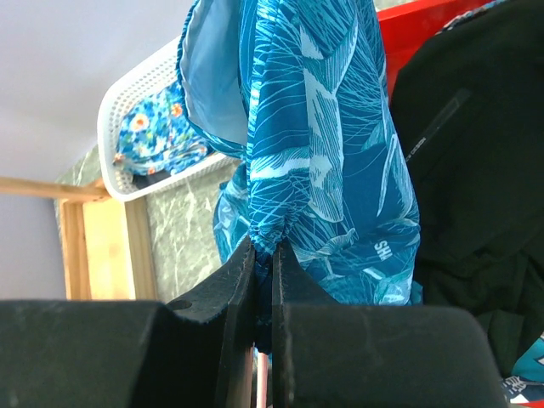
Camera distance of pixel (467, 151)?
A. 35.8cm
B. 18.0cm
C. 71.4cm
A.
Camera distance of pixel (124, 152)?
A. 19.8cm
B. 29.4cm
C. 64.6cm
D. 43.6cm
C.
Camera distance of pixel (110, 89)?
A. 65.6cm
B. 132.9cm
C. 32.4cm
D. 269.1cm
A.
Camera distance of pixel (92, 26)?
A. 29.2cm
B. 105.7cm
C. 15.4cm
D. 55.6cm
D.
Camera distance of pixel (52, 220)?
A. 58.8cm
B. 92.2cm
B.
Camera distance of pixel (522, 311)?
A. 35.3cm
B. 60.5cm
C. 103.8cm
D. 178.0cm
A.
